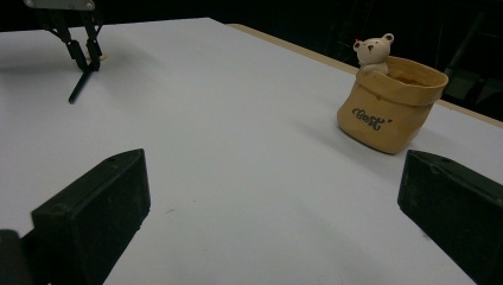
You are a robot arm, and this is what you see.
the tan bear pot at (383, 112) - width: 72 mm
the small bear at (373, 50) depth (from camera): 232 mm
